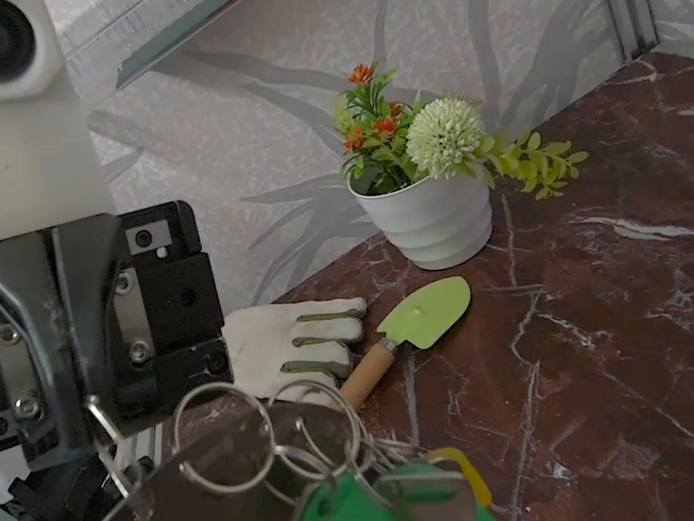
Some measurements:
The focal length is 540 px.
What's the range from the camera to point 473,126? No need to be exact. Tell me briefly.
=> Along the camera's viewing axis, point 473,126 is 20 in out.
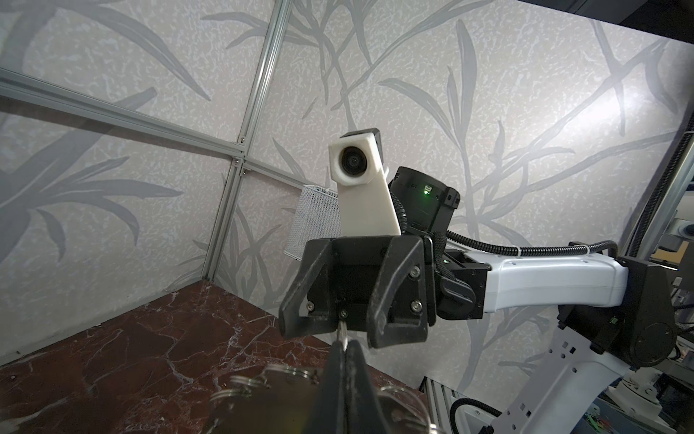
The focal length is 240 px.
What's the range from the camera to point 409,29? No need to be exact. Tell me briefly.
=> Along the camera's viewing axis, point 409,29 is 26 in out.
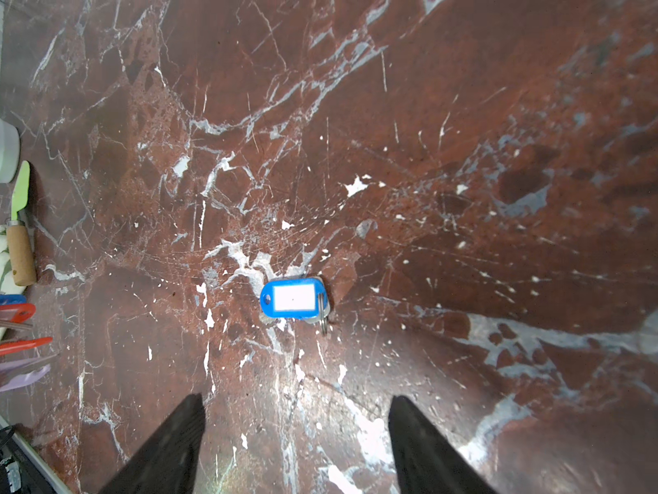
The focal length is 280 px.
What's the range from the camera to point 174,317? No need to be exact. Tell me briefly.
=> Along the camera's viewing axis, point 174,317 is 9 in out.
